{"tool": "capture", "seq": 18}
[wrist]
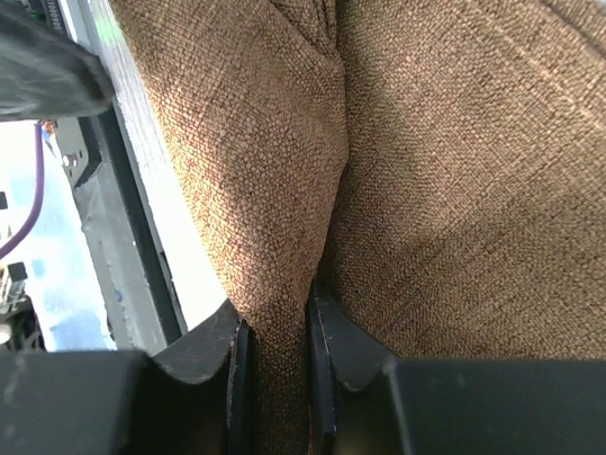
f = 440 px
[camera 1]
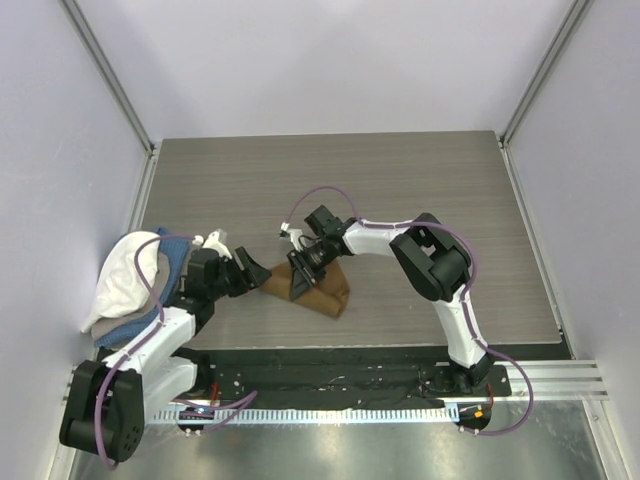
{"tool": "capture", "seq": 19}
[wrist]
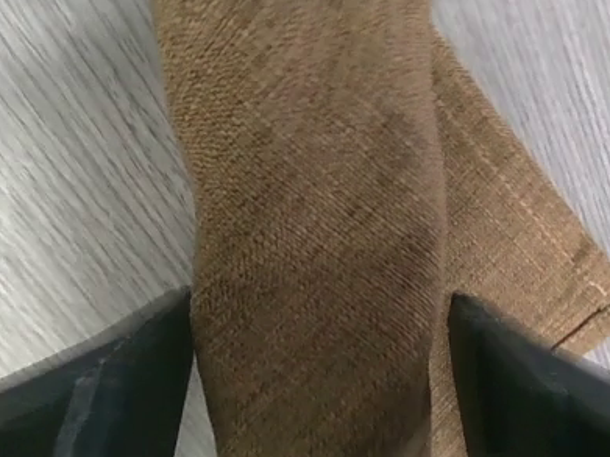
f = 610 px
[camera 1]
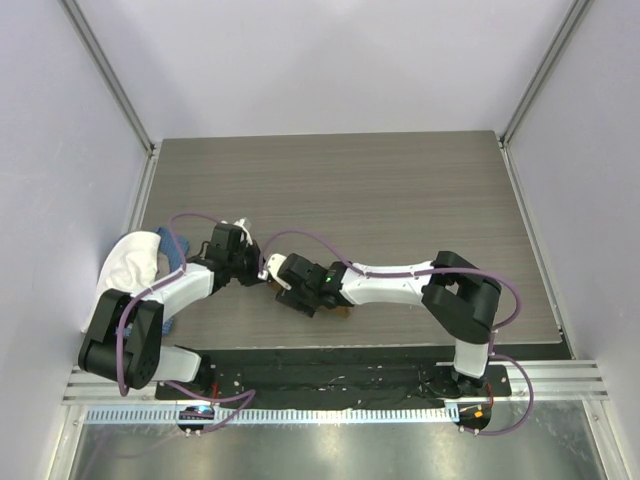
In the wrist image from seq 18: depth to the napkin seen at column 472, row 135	9.8 centimetres.
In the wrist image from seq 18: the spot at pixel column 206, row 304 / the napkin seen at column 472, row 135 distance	16.3 centimetres.
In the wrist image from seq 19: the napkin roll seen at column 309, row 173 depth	11.2 centimetres.
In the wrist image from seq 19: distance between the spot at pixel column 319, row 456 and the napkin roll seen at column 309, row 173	5.5 centimetres.
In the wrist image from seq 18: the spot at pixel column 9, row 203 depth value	65.9 centimetres.
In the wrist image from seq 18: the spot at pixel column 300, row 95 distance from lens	10.9 centimetres.
